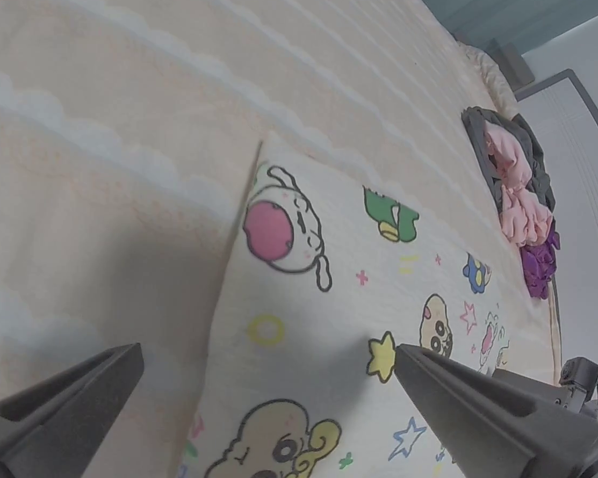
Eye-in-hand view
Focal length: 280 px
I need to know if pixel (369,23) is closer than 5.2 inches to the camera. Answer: no
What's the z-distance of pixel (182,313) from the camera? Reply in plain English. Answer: The scene depth at pixel (182,313) is 4.1 inches.
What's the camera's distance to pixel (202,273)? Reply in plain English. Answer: Pixel (202,273) has a depth from the camera of 4.4 inches.
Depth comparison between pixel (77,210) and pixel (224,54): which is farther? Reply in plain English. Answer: Between pixel (77,210) and pixel (224,54), the greater distance from the camera belongs to pixel (224,54).
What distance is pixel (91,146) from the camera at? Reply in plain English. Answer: Relative to the camera, pixel (91,146) sits at a depth of 3.6 inches.
